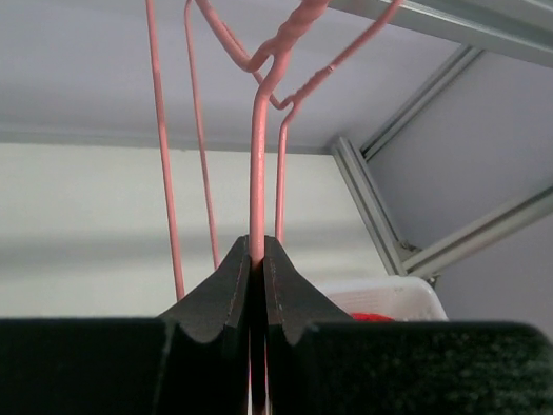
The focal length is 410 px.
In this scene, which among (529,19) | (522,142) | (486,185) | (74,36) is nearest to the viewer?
(529,19)

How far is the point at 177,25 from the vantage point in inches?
20.69

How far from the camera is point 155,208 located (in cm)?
62.5

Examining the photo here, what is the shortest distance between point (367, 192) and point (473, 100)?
25.3cm

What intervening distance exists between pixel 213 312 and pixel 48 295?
1.635 ft

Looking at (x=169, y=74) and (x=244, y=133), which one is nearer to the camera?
(x=169, y=74)

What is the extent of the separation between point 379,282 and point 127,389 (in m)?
0.618

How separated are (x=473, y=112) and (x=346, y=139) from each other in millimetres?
248

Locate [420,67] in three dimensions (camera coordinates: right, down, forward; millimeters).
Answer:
(269, -260, 770)

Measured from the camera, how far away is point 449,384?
3.1cm

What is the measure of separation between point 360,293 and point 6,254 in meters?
0.471

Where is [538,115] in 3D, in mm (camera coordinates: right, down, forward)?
(417, -147, 661)

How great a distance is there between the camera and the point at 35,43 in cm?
48.1

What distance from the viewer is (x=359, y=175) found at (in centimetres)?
84.5

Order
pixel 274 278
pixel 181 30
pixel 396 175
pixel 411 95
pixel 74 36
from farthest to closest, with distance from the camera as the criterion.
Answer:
pixel 396 175 > pixel 411 95 > pixel 181 30 > pixel 74 36 > pixel 274 278

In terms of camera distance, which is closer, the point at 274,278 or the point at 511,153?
the point at 274,278

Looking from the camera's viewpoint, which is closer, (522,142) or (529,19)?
(529,19)

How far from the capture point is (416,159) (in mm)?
863

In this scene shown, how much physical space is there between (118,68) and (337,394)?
604mm

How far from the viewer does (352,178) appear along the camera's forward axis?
0.851 meters

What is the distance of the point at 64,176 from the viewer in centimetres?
58.2

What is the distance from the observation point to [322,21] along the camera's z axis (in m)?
0.602

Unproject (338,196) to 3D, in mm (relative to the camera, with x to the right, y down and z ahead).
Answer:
(123, -22, 827)
